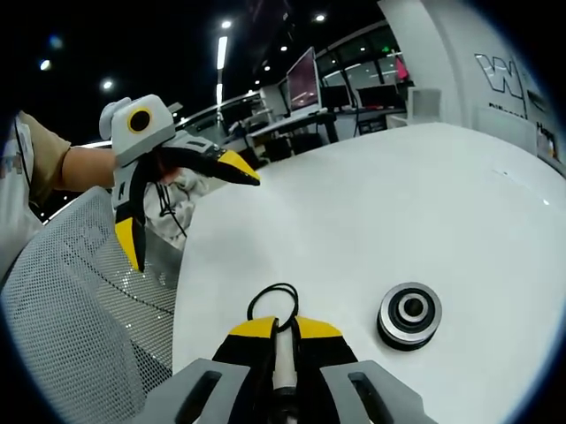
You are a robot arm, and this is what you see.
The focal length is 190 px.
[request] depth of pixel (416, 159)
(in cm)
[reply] Depth: 29.5 centimetres.
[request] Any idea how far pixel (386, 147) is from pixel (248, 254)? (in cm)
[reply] It comes to 41.1 centimetres.
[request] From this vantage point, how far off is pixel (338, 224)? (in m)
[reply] About 0.203 metres.
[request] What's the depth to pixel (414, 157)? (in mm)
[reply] Close to 302 millimetres.
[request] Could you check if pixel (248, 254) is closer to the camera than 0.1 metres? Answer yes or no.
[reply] No
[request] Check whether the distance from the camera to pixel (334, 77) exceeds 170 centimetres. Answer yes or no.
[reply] Yes
